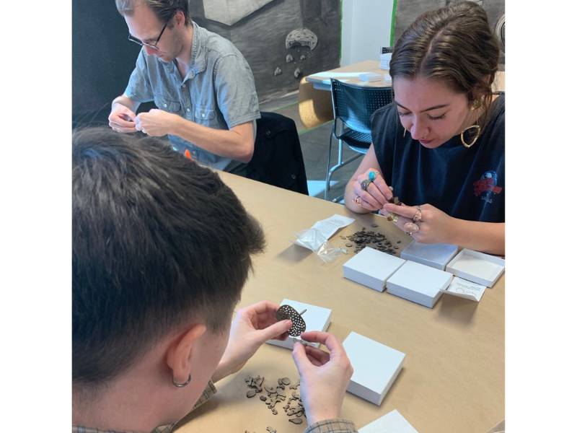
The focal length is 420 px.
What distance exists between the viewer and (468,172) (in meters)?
1.29

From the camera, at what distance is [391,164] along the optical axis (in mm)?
1467

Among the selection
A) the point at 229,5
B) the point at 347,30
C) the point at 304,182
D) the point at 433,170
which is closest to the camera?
the point at 433,170

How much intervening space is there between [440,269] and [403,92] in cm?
47

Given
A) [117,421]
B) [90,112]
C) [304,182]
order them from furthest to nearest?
[90,112] > [304,182] > [117,421]

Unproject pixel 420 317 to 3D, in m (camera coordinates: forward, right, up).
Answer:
(0.92, 0.29, -0.22)

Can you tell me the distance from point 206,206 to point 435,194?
41.1 inches

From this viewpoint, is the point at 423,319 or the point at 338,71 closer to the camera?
the point at 423,319

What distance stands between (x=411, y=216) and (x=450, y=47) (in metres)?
0.42

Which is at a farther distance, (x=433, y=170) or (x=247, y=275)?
(x=433, y=170)

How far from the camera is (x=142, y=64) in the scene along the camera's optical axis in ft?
6.21

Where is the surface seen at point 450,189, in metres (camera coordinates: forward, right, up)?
(1.33, 0.51, 0.09)

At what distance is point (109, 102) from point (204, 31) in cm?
144

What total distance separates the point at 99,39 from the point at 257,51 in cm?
124

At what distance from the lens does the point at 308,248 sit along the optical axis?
1.16m

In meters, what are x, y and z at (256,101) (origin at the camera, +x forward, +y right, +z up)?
(1.74, -0.13, 0.47)

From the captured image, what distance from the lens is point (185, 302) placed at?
1.65 feet

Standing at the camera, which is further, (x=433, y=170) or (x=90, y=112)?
(x=90, y=112)

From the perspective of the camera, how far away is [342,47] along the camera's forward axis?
449 centimetres

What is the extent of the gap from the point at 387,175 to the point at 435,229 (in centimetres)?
44

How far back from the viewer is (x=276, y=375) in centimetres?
81

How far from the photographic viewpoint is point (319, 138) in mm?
4453

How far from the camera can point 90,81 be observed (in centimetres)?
275
